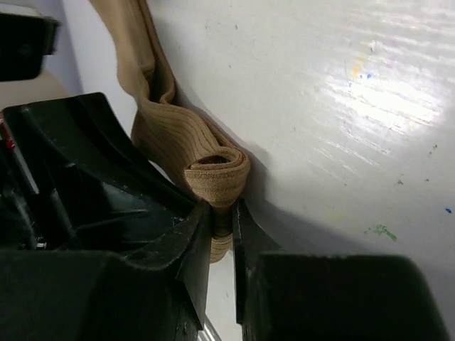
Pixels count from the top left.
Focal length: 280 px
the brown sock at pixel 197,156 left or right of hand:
Left
